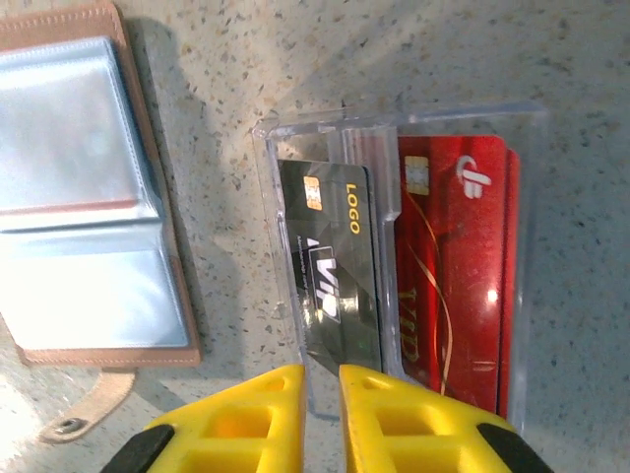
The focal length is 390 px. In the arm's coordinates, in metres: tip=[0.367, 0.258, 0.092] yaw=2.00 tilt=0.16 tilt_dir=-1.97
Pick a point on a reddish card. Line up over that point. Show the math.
Reddish card: pixel (456, 236)
Where the gripper would land: (334, 299)
Offset right in the picture ≈ 0.034 m
Offset up in the picture ≈ 0.029 m
Picture right, in the arm's axes = (cos(yaw), sin(yaw)) = (cos(2.00), sin(2.00)) = (-0.416, 0.909)
Picture up, in the arm's axes = (-sin(yaw), cos(yaw)) = (-0.909, -0.416)
Move = offset right × picture right + offset up × picture up = 0.034 × (-0.416, 0.909) + 0.029 × (-0.909, -0.416) = (-0.041, 0.019) m
Goal = tip + move = (0.367, 0.258) + (-0.041, 0.019) = (0.326, 0.277) m
Length of the move = √((-0.041)² + 0.019²) = 0.045 m
Lined up already (within 0.02 m)? 0.045 ≥ 0.02, so no
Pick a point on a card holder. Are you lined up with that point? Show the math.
Card holder: pixel (73, 162)
Where the gripper would land: (334, 299)
Offset right in the picture ≈ -0.109 m
Offset up in the picture ≈ 0.042 m
Picture right, in the arm's axes = (cos(yaw), sin(yaw)) = (cos(2.00), sin(2.00)) = (-0.416, 0.909)
Picture up, in the arm's axes = (-sin(yaw), cos(yaw)) = (-0.909, -0.416)
Move = offset right × picture right + offset up × picture up = -0.109 × (-0.416, 0.909) + 0.042 × (-0.909, -0.416) = (0.007, -0.117) m
Goal = tip + move = (0.367, 0.258) + (0.007, -0.117) = (0.374, 0.141) m
Length of the move = √(0.007² + (-0.117)²) = 0.117 m
Lined up (within 0.02 m)? 0.117 ≥ 0.02, so no
